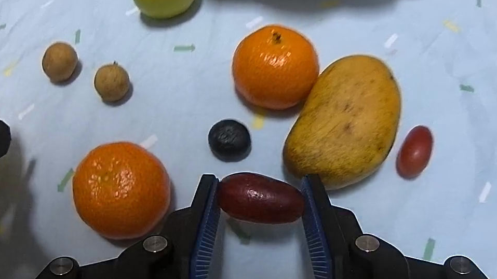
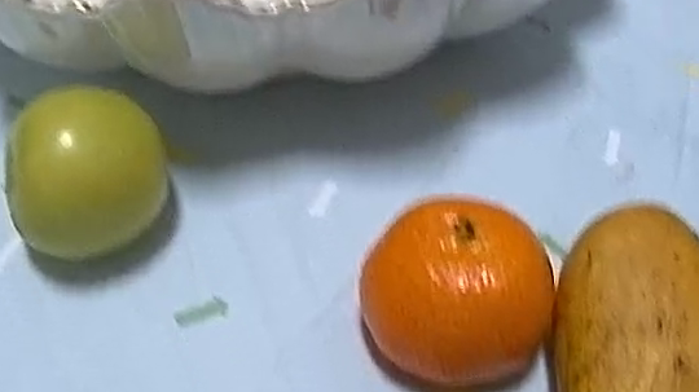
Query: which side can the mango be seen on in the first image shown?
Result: right
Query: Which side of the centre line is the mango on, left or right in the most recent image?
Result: right
